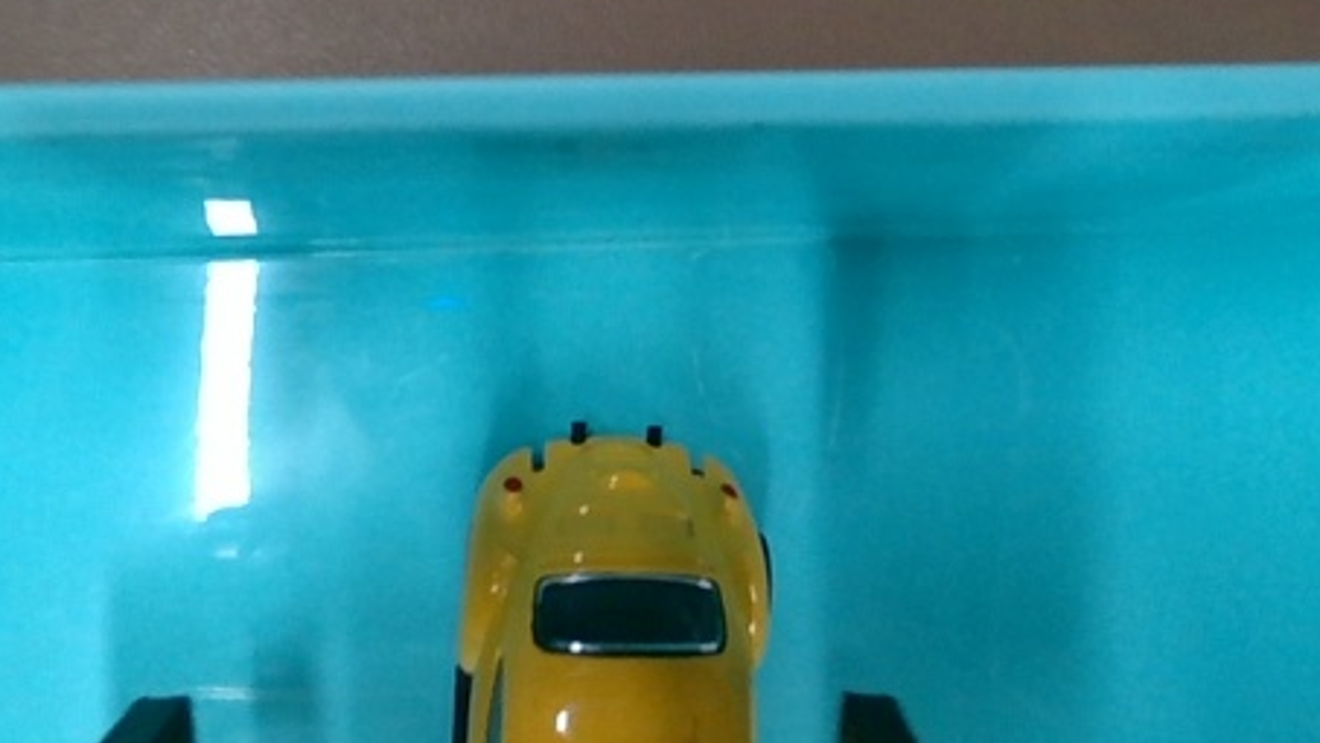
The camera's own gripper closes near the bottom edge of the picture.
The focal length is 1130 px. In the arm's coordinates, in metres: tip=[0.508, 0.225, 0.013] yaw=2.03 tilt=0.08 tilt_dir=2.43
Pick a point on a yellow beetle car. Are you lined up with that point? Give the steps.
Yellow beetle car: pixel (607, 735)
Going straight down, the gripper lands at: (517, 722)
Error right in the picture ≈ 0.012 m
Error up in the picture ≈ 0.010 m
Picture right, in the arm's axes = (cos(yaw), sin(yaw)) = (cos(2.03), sin(2.03)) = (-0.443, 0.896)
Picture up, in the arm's axes = (-sin(yaw), cos(yaw)) = (-0.896, -0.443)
Move = error right × picture right + error up × picture up = 0.012 × (-0.443, 0.896) + 0.010 × (-0.896, -0.443) = (-0.014, 0.006) m
Goal = tip + move = (0.508, 0.225) + (-0.014, 0.006) = (0.494, 0.231) m
Distance to move = √((-0.014)² + 0.006²) = 0.015 m
Lined up (within 0.02 m)? 0.015 < 0.02, so yes
